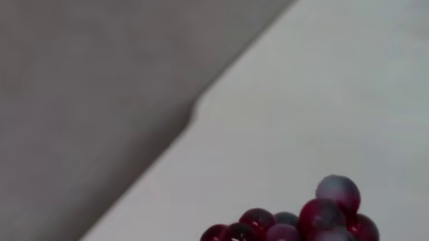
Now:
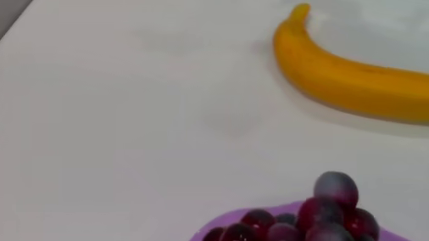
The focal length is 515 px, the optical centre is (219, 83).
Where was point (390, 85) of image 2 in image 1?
out of view
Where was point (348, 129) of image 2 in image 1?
out of view
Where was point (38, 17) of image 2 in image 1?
[254, 59]
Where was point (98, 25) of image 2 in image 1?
[305, 75]
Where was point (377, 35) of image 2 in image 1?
out of view
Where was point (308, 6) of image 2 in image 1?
out of view
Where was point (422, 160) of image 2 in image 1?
out of view
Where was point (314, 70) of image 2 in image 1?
out of view
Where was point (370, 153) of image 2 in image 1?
out of view
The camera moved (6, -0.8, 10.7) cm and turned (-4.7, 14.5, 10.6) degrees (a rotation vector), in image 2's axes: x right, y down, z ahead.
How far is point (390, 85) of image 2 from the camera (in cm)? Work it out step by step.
Same point in image 1: out of view, so can't triangulate
Depth ≈ 37.8 cm
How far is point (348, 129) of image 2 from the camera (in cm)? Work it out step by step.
Same point in image 1: out of view, so can't triangulate
Depth ≈ 39.3 cm
